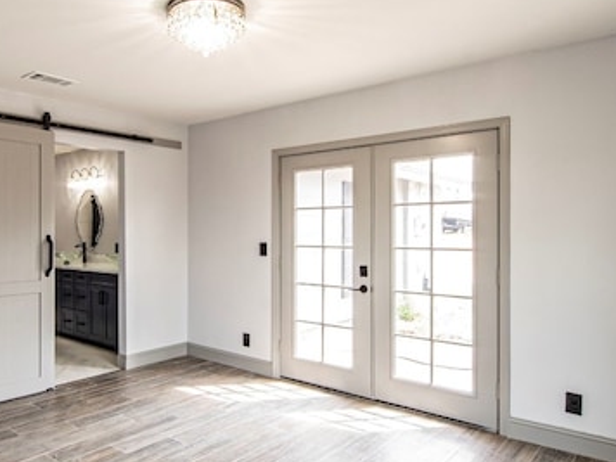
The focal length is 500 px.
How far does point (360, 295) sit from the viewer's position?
166 inches

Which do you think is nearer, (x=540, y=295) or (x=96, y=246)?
(x=540, y=295)

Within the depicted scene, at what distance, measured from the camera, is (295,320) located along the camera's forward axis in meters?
4.65

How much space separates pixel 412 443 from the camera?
342 cm

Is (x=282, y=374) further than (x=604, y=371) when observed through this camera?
Yes

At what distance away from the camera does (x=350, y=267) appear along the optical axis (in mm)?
4309

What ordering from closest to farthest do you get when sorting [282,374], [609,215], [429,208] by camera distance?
[609,215], [429,208], [282,374]

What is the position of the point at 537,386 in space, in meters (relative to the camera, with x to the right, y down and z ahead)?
(1.43, 0.98, 3.51)

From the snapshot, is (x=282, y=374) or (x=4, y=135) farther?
(x=282, y=374)

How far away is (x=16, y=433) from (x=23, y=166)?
6.68 feet

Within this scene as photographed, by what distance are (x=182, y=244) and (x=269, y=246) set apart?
45.2 inches

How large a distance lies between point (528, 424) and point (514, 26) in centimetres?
246

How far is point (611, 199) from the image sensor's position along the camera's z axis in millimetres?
3245

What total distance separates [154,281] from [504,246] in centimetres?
324

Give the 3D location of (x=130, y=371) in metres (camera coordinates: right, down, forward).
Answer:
(-1.72, 1.35, 4.72)

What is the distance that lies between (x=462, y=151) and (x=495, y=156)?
222 millimetres

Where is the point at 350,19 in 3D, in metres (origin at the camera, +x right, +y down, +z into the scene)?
(0.22, -1.16, 2.76)

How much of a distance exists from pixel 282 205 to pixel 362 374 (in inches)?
63.4

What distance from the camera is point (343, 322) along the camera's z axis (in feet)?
14.3

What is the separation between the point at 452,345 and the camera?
3.85 meters

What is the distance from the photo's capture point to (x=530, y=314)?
3.52m

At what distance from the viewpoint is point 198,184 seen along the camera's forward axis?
17.3 feet

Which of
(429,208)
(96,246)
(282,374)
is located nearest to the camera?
(429,208)
